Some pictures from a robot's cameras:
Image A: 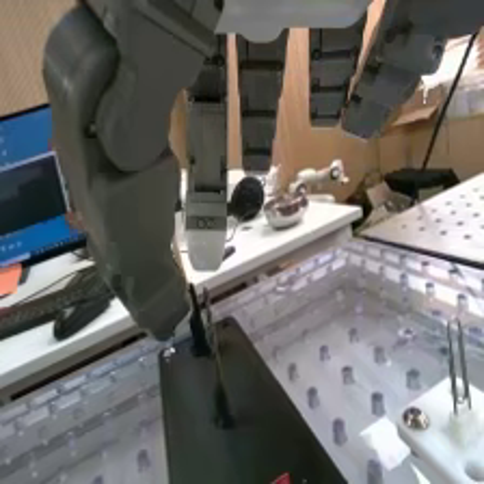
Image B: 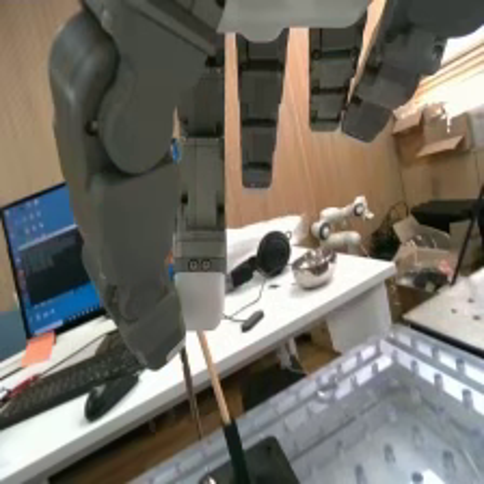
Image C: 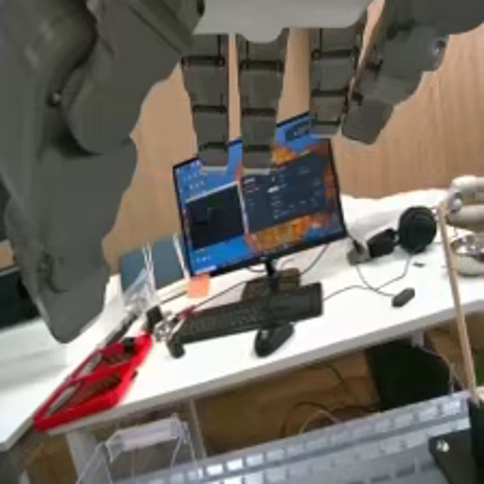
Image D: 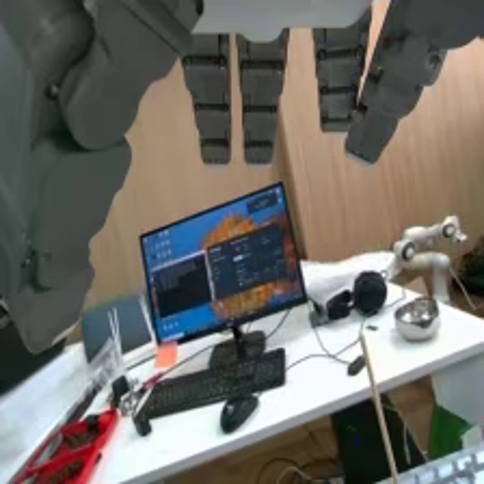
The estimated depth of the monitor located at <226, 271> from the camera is 103.5cm.
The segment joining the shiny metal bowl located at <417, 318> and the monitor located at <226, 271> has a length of 58.7cm.
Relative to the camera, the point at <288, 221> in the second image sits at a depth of 111.4cm.
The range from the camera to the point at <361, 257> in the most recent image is 115.4cm.
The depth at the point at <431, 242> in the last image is 254.9cm.
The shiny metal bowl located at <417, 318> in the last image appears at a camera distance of 75.0cm.
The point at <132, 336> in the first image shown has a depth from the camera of 60.1cm.
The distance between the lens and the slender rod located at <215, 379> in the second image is 20.8cm.
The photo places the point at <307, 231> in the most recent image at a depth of 256.2cm.
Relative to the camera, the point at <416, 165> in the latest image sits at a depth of 265.3cm.
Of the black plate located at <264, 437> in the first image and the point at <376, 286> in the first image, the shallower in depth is the black plate located at <264, 437> in the first image.
